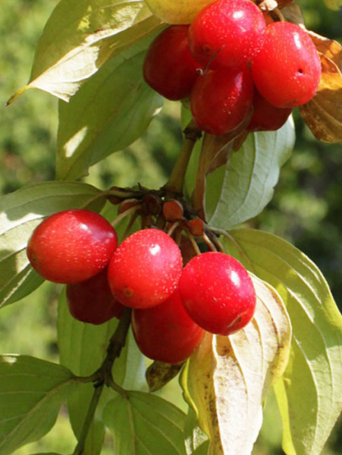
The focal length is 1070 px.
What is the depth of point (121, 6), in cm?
21.1
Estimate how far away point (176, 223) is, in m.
0.217
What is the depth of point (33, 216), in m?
0.222
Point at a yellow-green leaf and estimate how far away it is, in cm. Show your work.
Pixel: (239, 375)
Edge pixels: (210, 453), (274, 290)
Size in the image = √((274 - 210)² + (453 - 290)²) = 175 px
Real size ≈ 3.4 cm
Distance from the camera = focal length · real size / size in the image = 1070 · 3.4 / 175 = 20.8 cm
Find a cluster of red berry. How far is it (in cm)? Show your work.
Pixel: (143, 282)
Edge pixels: (29, 239), (248, 321)
Size in the image = √((248 - 29)² + (321 - 239)²) = 234 px
Real size ≈ 4.5 cm
Distance from the camera = focal length · real size / size in the image = 1070 · 4.5 / 234 = 20.6 cm
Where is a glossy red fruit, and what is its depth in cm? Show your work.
Pixel: (71, 246)
Edge pixels: (29, 259), (115, 232)
Size in the image = √((115 - 29)² + (259 - 232)²) = 90 px
Real size ≈ 1.7 cm
Distance from the camera = focal length · real size / size in the image = 1070 · 1.7 / 90 = 20.2 cm
